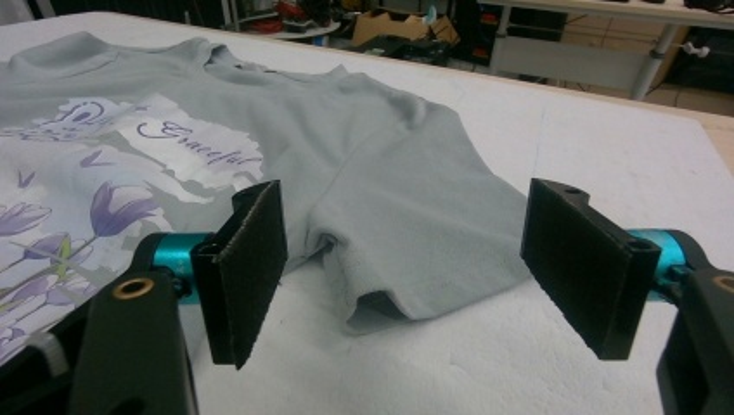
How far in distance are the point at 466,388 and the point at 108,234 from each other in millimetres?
171

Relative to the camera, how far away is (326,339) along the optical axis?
0.474ft

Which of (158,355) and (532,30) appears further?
(532,30)

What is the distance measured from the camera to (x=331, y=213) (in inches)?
7.87

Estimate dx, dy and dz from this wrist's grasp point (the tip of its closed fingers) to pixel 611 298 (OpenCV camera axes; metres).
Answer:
(0.041, 0.010, -0.037)

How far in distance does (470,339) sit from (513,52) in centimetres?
166.6

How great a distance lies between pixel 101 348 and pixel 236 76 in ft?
1.061

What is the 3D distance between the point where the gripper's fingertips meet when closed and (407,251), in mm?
72

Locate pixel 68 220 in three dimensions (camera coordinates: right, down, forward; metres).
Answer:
(-0.147, 0.006, 0.185)

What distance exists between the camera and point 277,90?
31.7 centimetres

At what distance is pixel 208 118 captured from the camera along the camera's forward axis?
0.899 ft

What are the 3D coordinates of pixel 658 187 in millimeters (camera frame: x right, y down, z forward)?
(189, -13, 240)

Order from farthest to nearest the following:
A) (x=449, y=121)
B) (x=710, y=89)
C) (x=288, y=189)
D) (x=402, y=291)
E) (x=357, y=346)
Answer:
(x=710, y=89), (x=449, y=121), (x=288, y=189), (x=402, y=291), (x=357, y=346)

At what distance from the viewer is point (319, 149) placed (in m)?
0.242

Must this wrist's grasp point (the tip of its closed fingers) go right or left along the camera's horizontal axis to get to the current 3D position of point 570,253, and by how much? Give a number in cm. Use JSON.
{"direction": "right", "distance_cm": 3.9}

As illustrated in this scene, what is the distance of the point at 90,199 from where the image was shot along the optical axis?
0.189 m

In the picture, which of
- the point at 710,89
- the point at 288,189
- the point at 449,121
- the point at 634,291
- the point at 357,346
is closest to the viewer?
the point at 634,291

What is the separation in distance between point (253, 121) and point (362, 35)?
89.04 inches

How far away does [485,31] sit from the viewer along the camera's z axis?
6.697 ft

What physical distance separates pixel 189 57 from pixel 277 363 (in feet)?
1.156

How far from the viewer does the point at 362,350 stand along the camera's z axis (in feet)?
0.465

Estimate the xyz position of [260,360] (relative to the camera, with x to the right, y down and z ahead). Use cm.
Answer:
(-3.8, 5.6, 13.7)

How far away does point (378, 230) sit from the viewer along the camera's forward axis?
19.2 centimetres

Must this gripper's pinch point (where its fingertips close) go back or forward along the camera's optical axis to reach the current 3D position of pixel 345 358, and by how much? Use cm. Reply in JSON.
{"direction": "forward", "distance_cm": 2.6}

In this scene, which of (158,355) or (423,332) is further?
(423,332)

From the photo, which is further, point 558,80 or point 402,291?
point 558,80

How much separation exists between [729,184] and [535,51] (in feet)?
4.850
